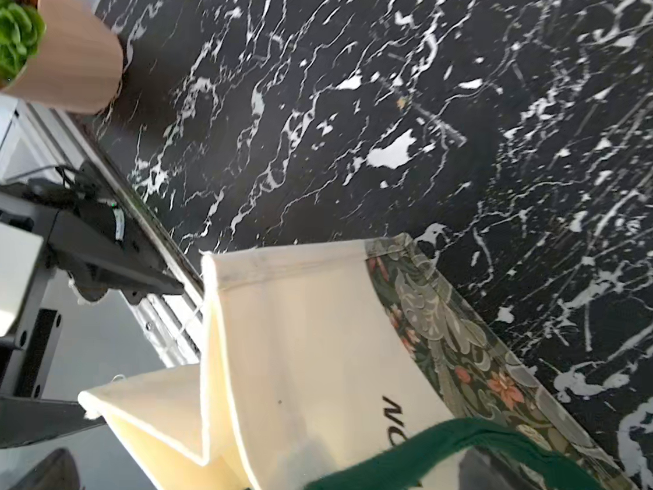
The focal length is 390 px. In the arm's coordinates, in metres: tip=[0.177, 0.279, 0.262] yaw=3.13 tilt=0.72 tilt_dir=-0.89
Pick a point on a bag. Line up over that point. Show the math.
Bag: at (300, 445)
Spot straight below the gripper: (370, 383)
Gap right in the picture ~ -0.010 m
Gap up in the picture ~ -0.009 m
Picture right, in the arm's axes = (cos(yaw), sin(yaw)) = (cos(3.13), sin(3.13)) = (-1.000, 0.012)
Picture up, in the arm's axes = (-sin(yaw), cos(yaw)) = (-0.012, -1.000)
Move = gap right * picture right + gap up * picture up = -0.010 * (-1.000, 0.012) + (-0.009) * (-0.012, -1.000) = (0.010, 0.009) m
Target = tip + move = (0.177, 0.279) + (0.010, 0.009) = (0.187, 0.288) m
Distance to move = sqrt(0.010**2 + 0.009**2) = 0.013 m
Lined up to begin with (within 0.02 m)? 0.013 < 0.02, so yes
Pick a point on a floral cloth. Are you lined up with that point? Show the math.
Floral cloth: at (475, 372)
Spot straight below the gripper: (370, 383)
Gap right in the picture ~ 0.036 m
Gap up in the picture ~ -0.014 m, after correcting for the viewing angle (in raw pixels, the point is above the landing spot)
Picture right, in the arm's axes = (cos(yaw), sin(yaw)) = (cos(3.13), sin(3.13)) = (-1.000, 0.012)
Picture up, in the arm's axes = (-sin(yaw), cos(yaw)) = (-0.012, -1.000)
Move = gap right * picture right + gap up * picture up = 0.036 * (-1.000, 0.012) + (-0.014) * (-0.012, -1.000) = (-0.036, 0.014) m
Target = tip + move = (0.177, 0.279) + (-0.036, 0.014) = (0.141, 0.293) m
Distance to move = sqrt((-0.036)**2 + 0.014**2) = 0.039 m
Lined up (within 0.02 m)? 0.039 >= 0.02, so no
